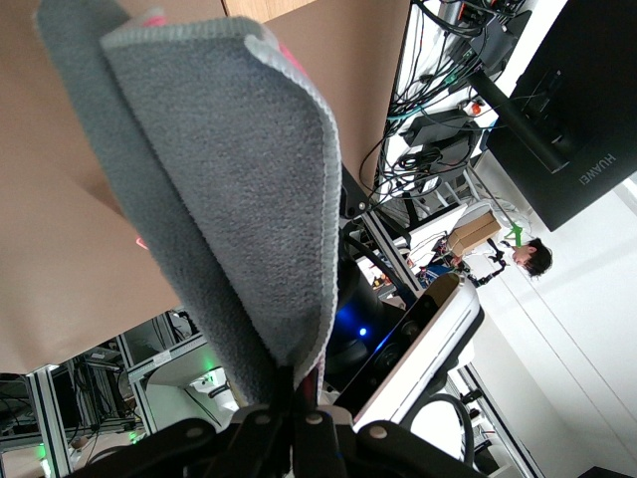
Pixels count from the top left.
The image puts the surface at <364, 147> at a depth of 103.4 centimetres.
The image puts the surface at <261, 314> at a depth of 15.7 centimetres.
The image puts the surface at <404, 368> at a depth of 21.7 centimetres.
The image puts the surface at <224, 209> at a depth of 14.5 centimetres.
The image puts the surface at <224, 156> at a depth of 13.8 centimetres.
The image puts the surface at <242, 355> at a depth of 16.3 centimetres.
